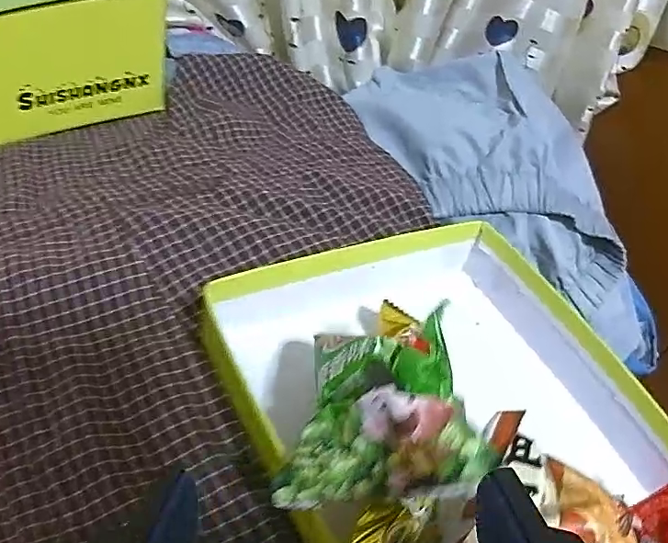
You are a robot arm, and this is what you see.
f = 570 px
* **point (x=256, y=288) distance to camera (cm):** 22.5
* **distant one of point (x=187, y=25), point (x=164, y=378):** point (x=187, y=25)
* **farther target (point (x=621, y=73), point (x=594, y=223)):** point (x=621, y=73)
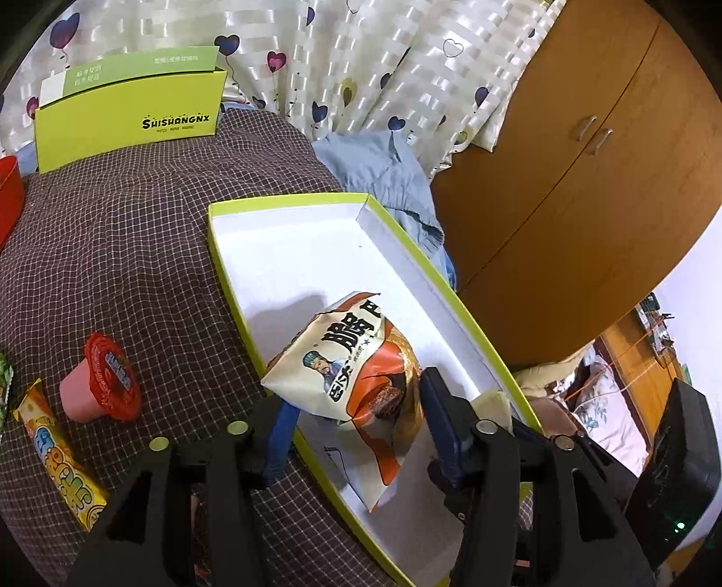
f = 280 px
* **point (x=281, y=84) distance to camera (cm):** 41.2
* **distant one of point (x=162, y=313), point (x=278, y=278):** point (x=278, y=278)
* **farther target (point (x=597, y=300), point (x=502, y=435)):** point (x=597, y=300)
